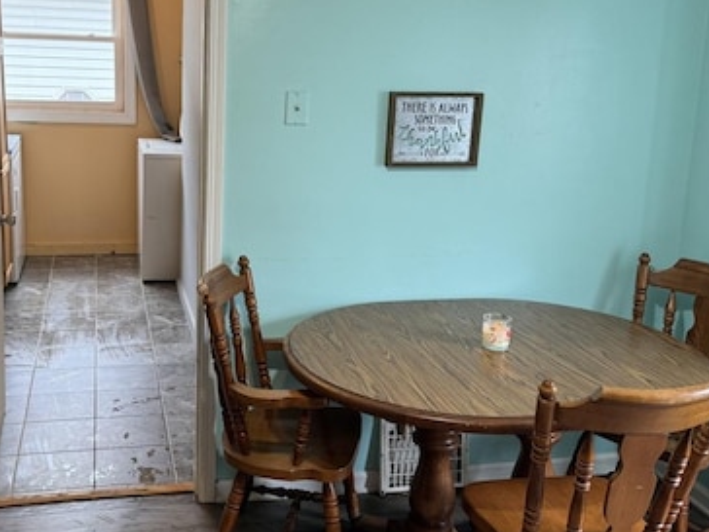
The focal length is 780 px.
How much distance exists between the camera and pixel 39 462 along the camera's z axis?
2899 mm

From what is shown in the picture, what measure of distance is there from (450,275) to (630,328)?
0.60 metres

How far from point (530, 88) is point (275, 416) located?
140 centimetres

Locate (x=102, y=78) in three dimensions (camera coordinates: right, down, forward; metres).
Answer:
(-1.93, -1.44, 5.75)

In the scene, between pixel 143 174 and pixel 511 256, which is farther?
pixel 143 174

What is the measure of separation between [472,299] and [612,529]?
1.16m

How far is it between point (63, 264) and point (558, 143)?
4.04m

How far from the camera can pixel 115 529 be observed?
2.55m

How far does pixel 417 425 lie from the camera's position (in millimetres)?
1925

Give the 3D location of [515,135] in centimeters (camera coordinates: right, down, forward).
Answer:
(55, -46, 276)

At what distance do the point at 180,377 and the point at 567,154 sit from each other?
2.08 meters

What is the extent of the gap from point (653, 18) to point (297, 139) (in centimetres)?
132

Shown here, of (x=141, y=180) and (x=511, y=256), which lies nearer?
(x=511, y=256)

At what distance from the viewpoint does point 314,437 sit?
236 centimetres

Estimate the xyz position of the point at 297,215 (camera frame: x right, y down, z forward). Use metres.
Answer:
(-0.20, -0.17, 2.61)

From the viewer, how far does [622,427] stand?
64.7 inches

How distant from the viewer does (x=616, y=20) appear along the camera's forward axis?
275cm

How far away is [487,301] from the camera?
284 cm

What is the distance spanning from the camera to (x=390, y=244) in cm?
273

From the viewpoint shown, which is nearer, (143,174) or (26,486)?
(26,486)

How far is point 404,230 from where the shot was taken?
2727mm
